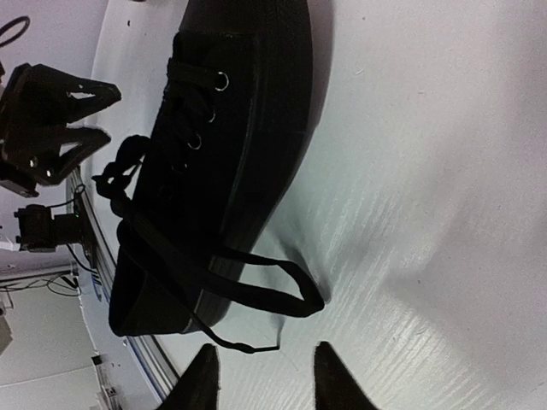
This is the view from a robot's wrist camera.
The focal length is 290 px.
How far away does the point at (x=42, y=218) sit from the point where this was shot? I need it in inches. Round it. ~17 in
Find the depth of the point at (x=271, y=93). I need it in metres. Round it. ~0.11 m
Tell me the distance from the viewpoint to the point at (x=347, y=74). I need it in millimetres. ~118 mm
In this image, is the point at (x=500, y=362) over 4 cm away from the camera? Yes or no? yes
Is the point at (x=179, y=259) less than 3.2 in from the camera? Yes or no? no
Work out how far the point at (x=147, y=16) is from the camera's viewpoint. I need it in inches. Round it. ~11 in
